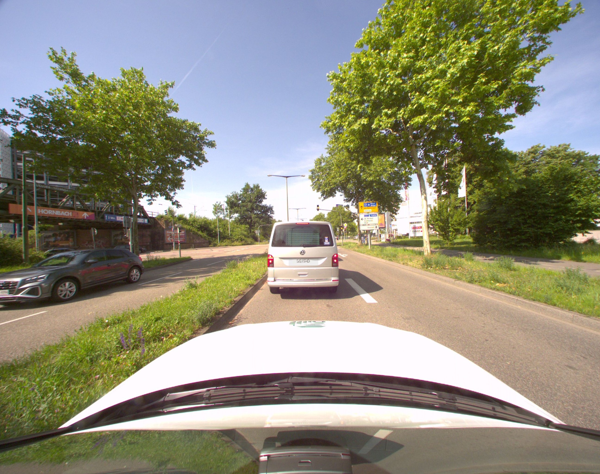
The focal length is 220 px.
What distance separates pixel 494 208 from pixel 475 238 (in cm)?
260

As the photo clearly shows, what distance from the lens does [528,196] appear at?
1303cm

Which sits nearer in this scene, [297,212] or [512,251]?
[512,251]

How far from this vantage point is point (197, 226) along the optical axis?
167 feet

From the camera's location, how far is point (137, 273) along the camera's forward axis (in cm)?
920

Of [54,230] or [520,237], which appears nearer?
[520,237]

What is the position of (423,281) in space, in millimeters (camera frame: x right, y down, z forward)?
(3969, 1508, 7465)

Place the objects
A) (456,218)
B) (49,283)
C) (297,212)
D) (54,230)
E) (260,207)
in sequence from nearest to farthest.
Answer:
(49,283)
(456,218)
(54,230)
(297,212)
(260,207)

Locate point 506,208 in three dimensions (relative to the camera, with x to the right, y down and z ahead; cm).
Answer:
(1238, -165, 1373)

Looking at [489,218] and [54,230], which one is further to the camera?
[54,230]

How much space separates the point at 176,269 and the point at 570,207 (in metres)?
22.5

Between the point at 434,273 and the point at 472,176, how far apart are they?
8.22 metres

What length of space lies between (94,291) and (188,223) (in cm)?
4773

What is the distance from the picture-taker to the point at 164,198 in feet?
66.6

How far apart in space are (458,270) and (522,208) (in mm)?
9420

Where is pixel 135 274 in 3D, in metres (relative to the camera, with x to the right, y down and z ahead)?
(-6.92, 1.59, 9.24)

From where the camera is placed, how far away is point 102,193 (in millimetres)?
17387

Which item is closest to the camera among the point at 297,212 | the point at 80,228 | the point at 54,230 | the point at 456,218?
the point at 456,218

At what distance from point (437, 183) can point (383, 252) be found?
242 inches

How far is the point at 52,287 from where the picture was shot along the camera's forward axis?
6713mm

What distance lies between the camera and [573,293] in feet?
15.0

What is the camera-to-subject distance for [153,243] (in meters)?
44.1

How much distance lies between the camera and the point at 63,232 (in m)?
37.0
